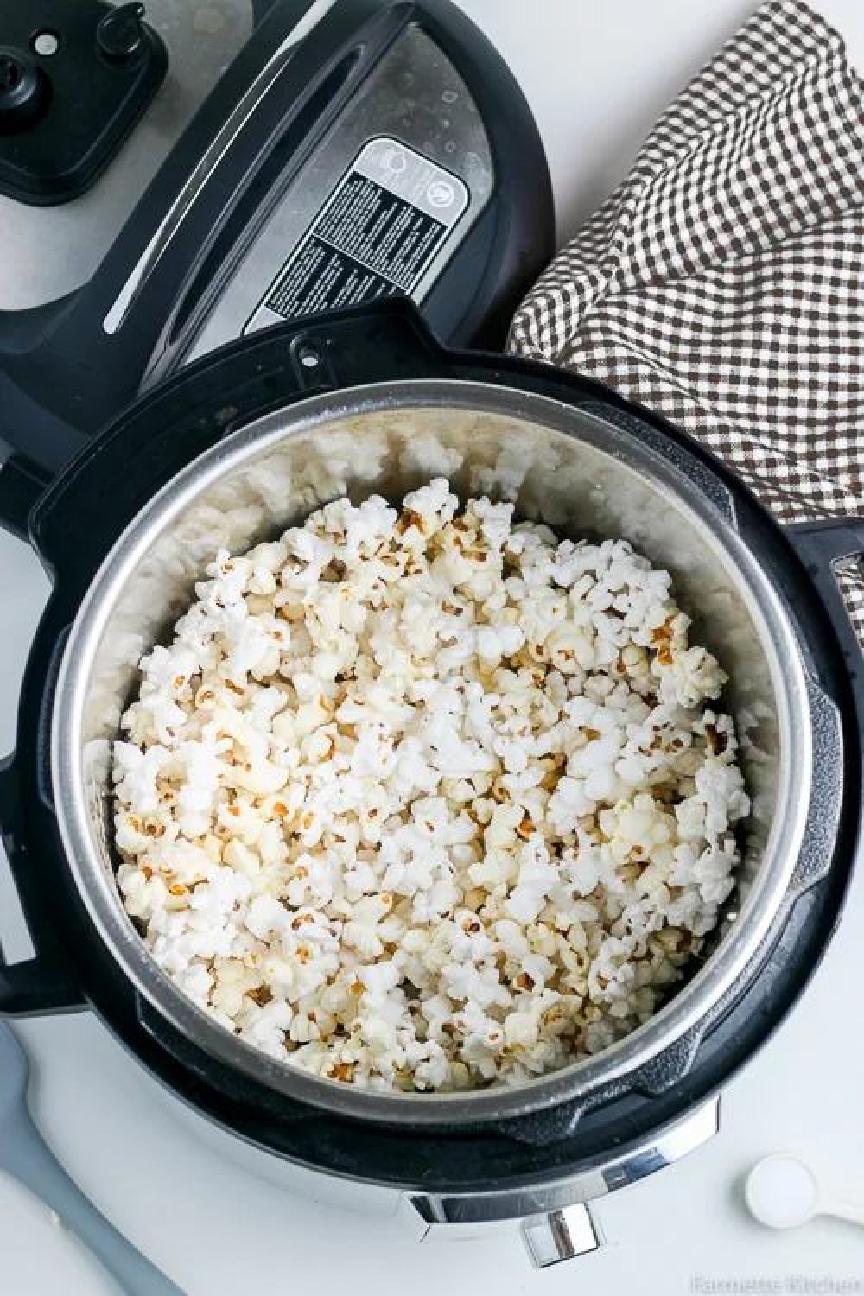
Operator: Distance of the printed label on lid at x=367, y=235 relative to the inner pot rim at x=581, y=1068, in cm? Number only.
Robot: 30.7
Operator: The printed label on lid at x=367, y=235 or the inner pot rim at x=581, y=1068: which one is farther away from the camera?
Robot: printed label on lid
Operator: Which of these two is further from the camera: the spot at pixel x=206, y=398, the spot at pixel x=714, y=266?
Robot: spot at pixel x=714, y=266
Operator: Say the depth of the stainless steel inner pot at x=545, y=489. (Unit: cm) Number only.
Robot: 67.7
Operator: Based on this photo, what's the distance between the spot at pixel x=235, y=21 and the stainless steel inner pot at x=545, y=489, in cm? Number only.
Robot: 21.2
